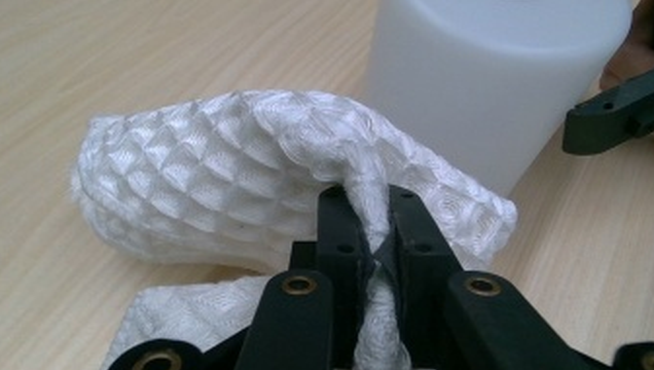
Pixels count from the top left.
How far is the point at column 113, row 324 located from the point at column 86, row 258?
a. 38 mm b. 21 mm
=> a
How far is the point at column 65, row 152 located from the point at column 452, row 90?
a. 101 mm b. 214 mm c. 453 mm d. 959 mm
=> b
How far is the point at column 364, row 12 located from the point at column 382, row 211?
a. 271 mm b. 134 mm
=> a
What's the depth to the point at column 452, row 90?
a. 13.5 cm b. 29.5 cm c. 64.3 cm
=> a
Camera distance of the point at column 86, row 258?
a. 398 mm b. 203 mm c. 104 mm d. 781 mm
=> b
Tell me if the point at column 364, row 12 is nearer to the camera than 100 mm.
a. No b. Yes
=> a
